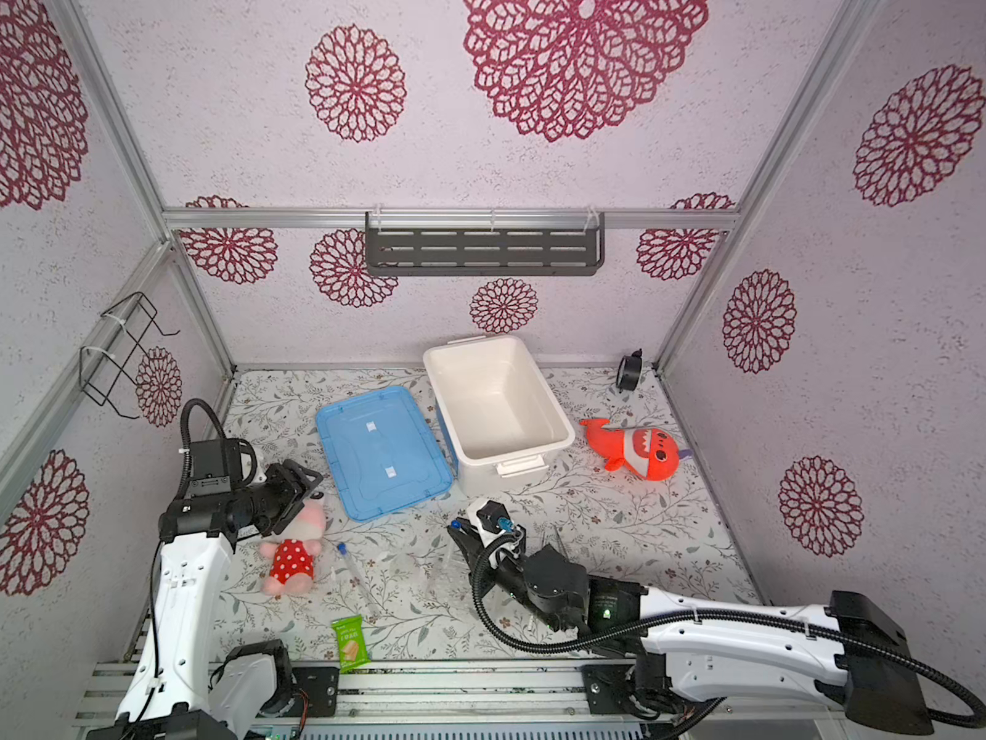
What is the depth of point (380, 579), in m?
0.878
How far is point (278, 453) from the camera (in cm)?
106.4
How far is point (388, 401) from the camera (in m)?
1.166
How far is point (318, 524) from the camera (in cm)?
87.5
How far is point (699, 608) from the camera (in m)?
0.506
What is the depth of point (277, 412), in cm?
114.6
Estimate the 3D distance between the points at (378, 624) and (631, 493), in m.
0.593
